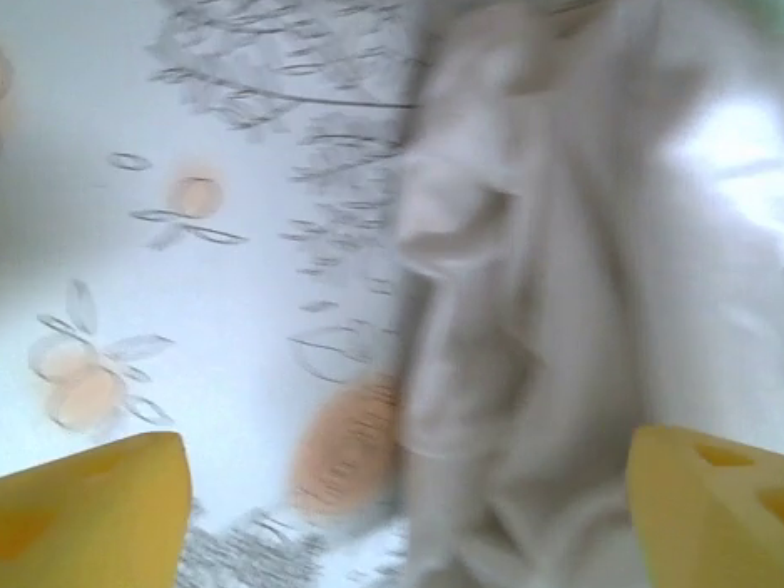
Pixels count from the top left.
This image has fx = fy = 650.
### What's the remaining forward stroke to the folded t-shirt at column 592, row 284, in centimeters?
6.5

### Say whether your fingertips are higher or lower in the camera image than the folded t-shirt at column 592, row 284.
lower

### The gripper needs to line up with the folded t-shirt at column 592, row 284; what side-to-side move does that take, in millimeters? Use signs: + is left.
-45

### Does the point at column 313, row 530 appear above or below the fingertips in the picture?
below

